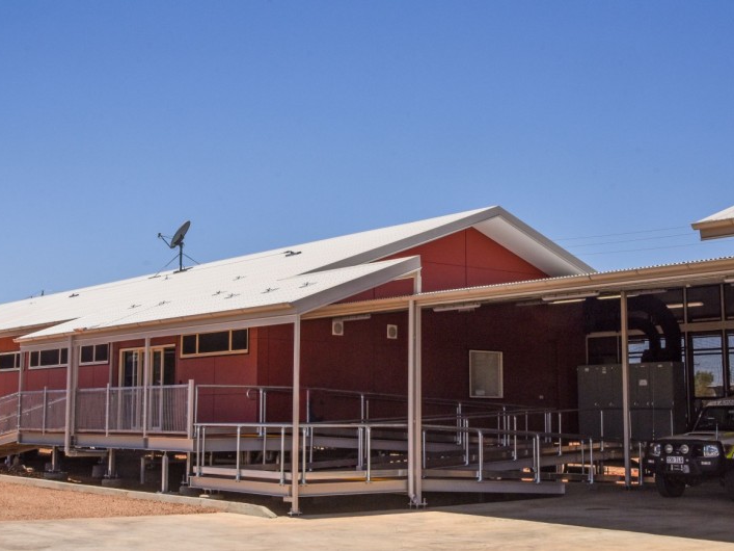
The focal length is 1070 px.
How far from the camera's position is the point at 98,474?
22.9 m

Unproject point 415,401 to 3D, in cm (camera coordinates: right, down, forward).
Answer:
(77, 200, 1701)

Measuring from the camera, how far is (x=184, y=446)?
60.9 feet

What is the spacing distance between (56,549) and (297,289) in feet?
22.8

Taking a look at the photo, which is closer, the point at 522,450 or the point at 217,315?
the point at 217,315

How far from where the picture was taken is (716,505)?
16.9 metres

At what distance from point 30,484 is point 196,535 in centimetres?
909

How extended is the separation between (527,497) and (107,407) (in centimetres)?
834

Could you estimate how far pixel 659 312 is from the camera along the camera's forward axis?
81.0ft

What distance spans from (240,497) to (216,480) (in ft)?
2.86

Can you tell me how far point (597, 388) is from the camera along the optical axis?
2570cm

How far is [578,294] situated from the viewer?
1737cm

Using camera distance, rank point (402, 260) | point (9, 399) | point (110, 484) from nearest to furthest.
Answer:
point (402, 260)
point (110, 484)
point (9, 399)

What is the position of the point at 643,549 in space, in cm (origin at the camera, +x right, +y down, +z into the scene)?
(316, 313, 1237)

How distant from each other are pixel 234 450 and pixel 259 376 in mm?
2530

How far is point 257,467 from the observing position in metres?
18.0

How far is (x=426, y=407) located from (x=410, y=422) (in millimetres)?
6672

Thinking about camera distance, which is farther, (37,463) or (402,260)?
(37,463)

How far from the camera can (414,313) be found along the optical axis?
17.3 meters

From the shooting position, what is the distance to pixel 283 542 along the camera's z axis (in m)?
12.9

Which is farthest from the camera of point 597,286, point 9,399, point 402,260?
point 9,399

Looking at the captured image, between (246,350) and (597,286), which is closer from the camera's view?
(597,286)

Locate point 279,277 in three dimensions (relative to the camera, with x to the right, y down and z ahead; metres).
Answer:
(-1.76, 0.03, 21.51)
